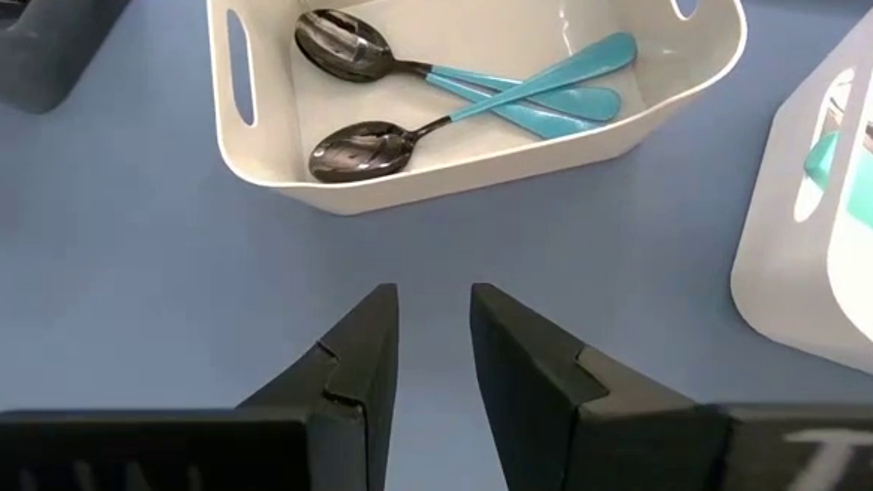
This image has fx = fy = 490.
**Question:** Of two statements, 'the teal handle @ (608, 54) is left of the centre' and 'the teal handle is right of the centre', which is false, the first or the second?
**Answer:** the first

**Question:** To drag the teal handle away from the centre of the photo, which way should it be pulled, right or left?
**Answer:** right

